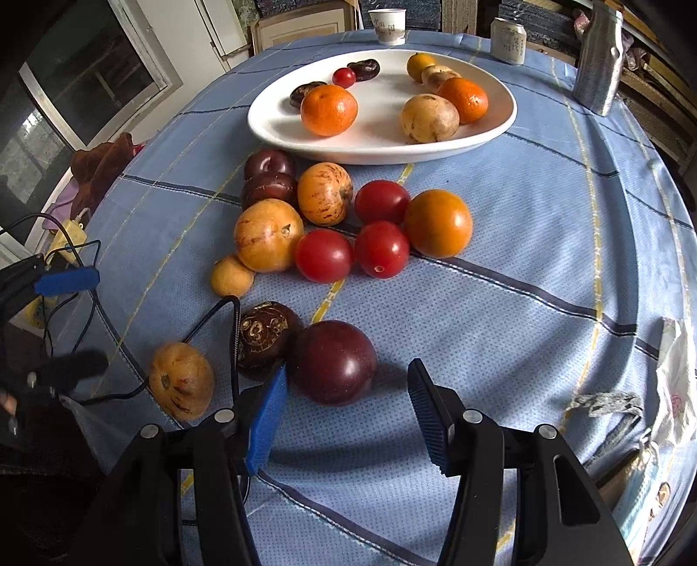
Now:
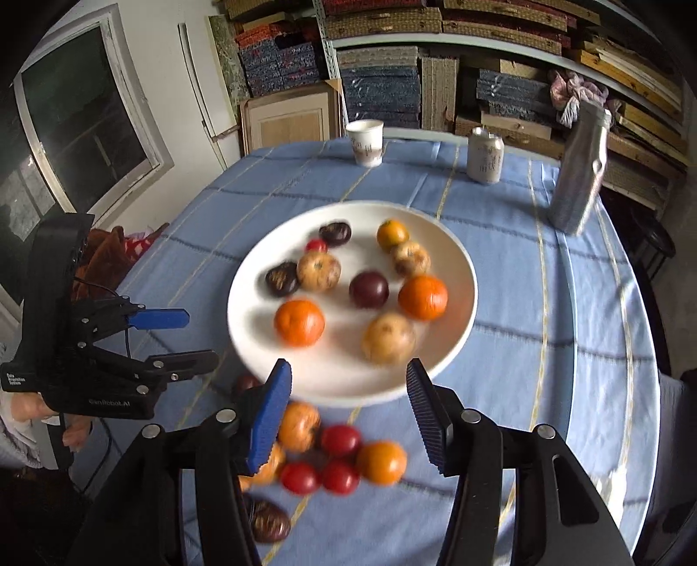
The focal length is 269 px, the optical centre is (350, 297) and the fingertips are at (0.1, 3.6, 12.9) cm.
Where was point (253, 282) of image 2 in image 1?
[275, 104]
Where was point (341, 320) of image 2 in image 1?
[373, 118]
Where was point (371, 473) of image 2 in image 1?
[426, 229]
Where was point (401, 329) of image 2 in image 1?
[444, 101]
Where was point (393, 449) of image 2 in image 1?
[457, 200]
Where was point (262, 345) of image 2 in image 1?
[287, 139]
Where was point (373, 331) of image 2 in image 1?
[413, 102]
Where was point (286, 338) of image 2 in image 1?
[315, 121]
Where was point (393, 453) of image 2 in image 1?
[457, 204]
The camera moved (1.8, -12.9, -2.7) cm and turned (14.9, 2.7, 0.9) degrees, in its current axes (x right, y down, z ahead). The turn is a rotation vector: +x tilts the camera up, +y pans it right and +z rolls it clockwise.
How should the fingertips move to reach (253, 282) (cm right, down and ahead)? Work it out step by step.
Same point in image 1: (275, 104)
Lens distortion: too large to triangulate
Depth by eye: about 30.1 cm
Right of the camera: about -11.4 cm
Down from the camera: about -1.7 cm
Offset = (right, down, depth) - fingertips = (-11.4, -1.7, 30.1) - (0.1, 3.6, 12.9) = (-11.5, -5.3, 17.2) cm
Is that point where the fingertips would close? no
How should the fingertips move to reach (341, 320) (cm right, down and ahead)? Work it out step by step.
Same point in image 1: (373, 118)
Lens distortion: too large to triangulate
Depth by eye: about 27.0 cm
Right of the camera = (x - centre x) * depth / focal length = (341 - 350) * 27.0 / 269 = -0.9 cm
Down from the camera = (y - centre y) * depth / focal length = (320 - 297) * 27.0 / 269 = 2.3 cm
Offset = (right, down, depth) - fingertips = (-0.9, 2.3, 27.0) - (0.1, 3.6, 12.9) = (-1.0, -1.3, 14.1) cm
Is that point where the fingertips would close? no
